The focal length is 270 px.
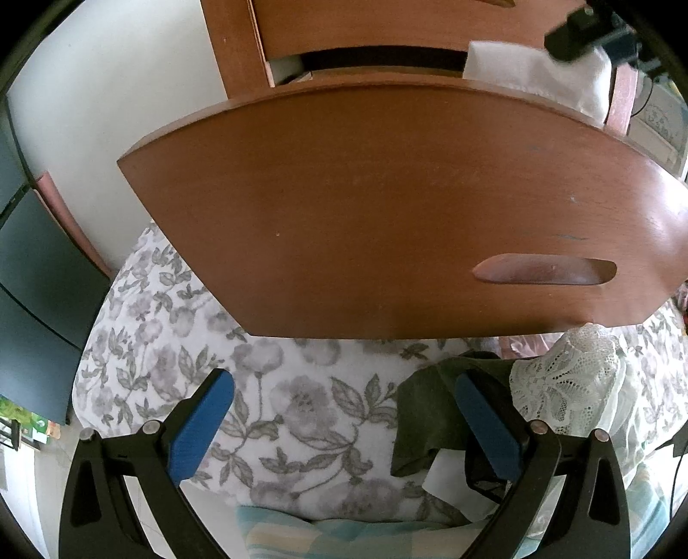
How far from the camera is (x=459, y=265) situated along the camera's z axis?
10.4 centimetres

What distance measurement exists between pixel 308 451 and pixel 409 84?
28.9 cm

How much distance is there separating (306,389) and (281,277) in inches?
7.59

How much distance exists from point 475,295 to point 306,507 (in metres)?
0.250

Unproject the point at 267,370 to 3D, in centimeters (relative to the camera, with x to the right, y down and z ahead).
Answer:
(-8.9, 8.8, 29.3)

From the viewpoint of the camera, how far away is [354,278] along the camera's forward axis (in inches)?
4.59

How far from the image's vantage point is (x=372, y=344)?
0.296 m

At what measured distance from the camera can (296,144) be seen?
66 millimetres

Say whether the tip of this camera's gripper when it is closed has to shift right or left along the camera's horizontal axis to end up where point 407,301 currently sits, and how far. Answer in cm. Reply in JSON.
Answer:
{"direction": "right", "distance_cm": 3.3}

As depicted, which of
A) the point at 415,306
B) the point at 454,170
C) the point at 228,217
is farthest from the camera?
the point at 415,306

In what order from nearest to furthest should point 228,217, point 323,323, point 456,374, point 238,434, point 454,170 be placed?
point 454,170 → point 228,217 → point 323,323 → point 456,374 → point 238,434

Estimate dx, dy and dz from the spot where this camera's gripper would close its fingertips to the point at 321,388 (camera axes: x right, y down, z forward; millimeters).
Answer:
(-23, 67, 145)

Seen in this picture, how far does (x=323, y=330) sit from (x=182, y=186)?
0.378 ft

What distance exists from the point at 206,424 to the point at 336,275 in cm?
8.3

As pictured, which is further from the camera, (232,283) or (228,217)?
(232,283)

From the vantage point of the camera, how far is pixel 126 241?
37.73 inches

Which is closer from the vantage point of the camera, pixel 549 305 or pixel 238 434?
pixel 549 305

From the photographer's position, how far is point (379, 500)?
198 mm

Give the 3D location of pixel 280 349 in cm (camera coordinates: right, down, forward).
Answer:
(-7.5, 6.5, 30.6)

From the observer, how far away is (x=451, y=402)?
0.596ft

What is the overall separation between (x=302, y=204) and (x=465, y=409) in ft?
0.337

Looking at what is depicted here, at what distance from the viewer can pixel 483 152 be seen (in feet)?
0.198

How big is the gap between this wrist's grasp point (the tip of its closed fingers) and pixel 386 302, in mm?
38

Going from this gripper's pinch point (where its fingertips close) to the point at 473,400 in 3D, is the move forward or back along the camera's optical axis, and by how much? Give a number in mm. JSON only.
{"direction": "back", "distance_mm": 41}

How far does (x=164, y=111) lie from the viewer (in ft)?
1.608

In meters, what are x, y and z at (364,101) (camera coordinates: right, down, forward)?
(0.005, -0.049, 0.054)

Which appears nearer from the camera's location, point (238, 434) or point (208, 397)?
point (208, 397)
